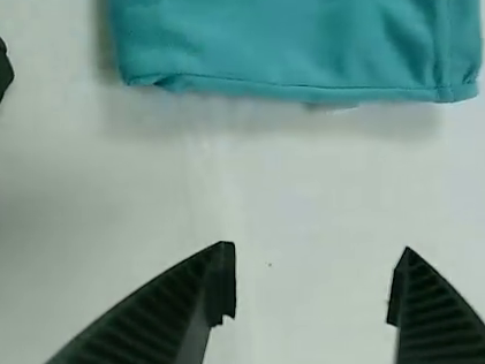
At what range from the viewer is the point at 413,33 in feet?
0.697

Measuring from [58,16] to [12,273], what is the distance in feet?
0.359

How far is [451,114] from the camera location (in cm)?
24.3

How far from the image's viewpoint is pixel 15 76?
8.78 inches

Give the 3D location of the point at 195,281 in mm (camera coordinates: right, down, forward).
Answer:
(-11, 23, 118)

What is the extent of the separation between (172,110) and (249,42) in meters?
0.046

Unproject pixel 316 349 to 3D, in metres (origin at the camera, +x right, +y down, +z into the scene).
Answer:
(0.032, 0.073, 0.224)

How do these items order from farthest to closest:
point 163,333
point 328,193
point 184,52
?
point 328,193
point 184,52
point 163,333

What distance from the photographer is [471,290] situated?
0.235 meters

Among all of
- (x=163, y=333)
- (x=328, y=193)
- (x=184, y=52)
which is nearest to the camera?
(x=163, y=333)

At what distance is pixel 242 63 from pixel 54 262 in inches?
4.37

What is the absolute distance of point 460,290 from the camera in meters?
0.234

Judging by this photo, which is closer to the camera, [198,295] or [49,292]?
[198,295]

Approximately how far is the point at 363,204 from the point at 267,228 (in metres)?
0.045

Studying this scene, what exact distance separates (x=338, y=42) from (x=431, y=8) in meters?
0.040

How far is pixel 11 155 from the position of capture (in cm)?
22.0

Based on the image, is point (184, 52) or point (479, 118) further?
point (479, 118)

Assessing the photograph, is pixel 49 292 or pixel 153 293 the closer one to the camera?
pixel 153 293

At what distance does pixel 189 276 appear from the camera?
0.392 ft

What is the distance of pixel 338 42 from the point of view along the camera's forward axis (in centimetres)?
21.7

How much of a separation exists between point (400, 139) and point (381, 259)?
56 millimetres

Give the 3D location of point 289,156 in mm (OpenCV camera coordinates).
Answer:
(21, -12, 232)

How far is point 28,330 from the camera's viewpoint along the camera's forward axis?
213 millimetres
